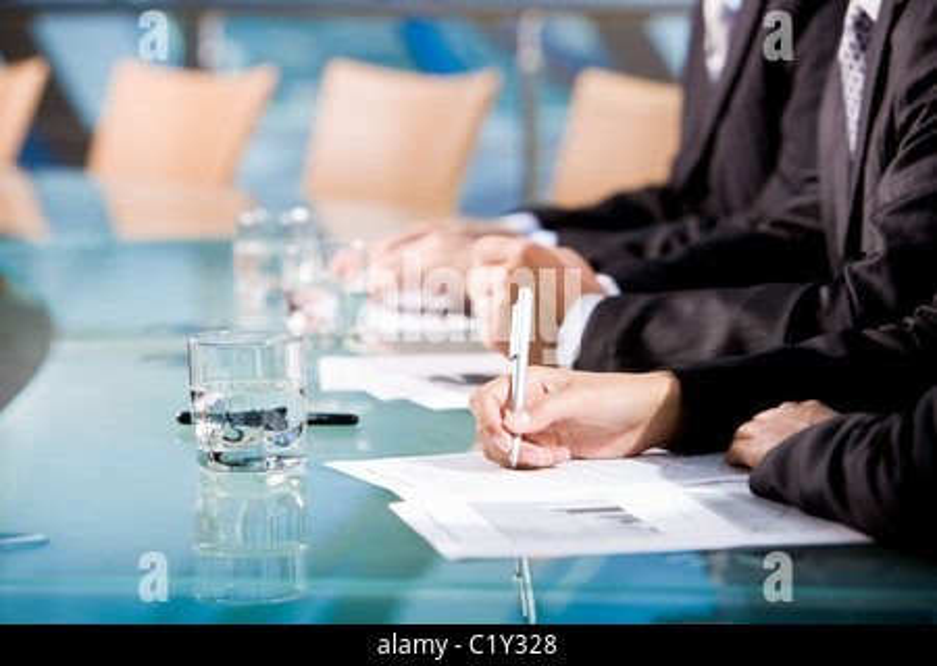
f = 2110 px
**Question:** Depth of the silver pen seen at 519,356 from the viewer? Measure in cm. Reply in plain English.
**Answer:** The silver pen seen at 519,356 has a depth from the camera of 152.8 cm.

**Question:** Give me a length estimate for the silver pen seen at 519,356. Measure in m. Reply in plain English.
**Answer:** End to end, the silver pen seen at 519,356 spans about 0.130 m.

